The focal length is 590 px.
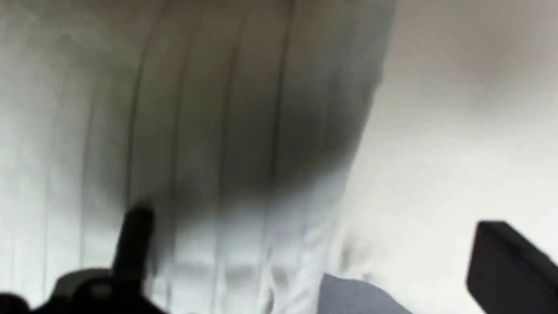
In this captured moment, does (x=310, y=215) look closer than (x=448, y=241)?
Yes

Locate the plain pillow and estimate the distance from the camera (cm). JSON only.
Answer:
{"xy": [526, 102], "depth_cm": 24.8}

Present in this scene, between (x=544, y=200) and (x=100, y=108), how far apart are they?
18.0 cm

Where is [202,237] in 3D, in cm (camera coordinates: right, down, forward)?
(-2.0, 2.1, 15.6)

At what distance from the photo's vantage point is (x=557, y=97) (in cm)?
24.6

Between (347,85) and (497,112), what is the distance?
0.122 m

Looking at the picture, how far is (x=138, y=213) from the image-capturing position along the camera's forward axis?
148 mm

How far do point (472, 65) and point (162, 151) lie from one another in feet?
0.480

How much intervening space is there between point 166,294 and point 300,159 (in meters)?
0.052

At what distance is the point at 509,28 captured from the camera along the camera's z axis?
0.808 ft

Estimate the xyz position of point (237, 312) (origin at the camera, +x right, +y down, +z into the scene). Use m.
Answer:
(-0.012, 0.043, 0.163)

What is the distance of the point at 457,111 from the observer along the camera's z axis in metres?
0.255

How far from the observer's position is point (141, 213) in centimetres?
14.8

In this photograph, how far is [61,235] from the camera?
0.167 metres

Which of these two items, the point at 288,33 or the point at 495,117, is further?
the point at 495,117

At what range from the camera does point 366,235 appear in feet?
0.922

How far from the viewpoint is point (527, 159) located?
0.251m

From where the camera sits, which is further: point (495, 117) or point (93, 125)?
point (495, 117)
